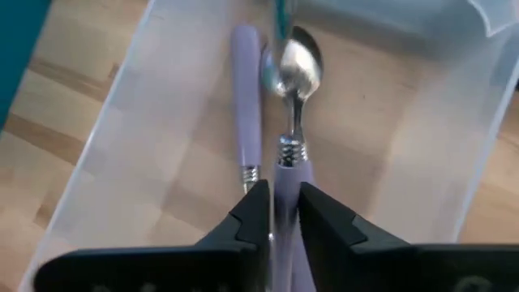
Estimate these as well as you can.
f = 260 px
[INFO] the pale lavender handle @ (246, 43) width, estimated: 1.5 cm
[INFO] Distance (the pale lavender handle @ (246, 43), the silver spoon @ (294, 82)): 4.8 cm
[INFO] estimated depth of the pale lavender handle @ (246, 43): 15.8 cm
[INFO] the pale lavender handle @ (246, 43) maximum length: 8.3 cm
